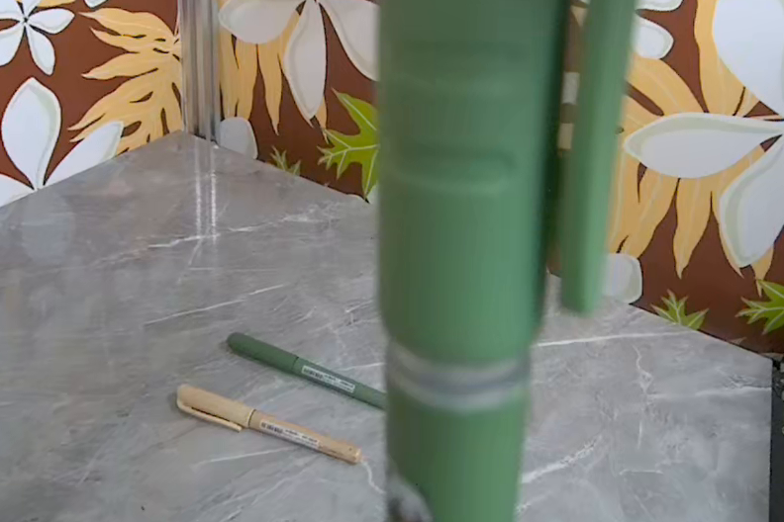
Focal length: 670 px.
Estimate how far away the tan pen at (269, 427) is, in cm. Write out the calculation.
Physical size ~ 13.7 cm
Edge pixels: (177, 395), (361, 460)
Size in pixels = sqrt((361 - 177)**2 + (460 - 395)**2) = 195 px
Distance from the camera = focal length * physical size / size in pixels = 670 * 13.7 / 195 = 47.1 cm
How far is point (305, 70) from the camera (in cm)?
78.8
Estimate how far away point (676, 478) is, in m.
0.48
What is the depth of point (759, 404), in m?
0.56
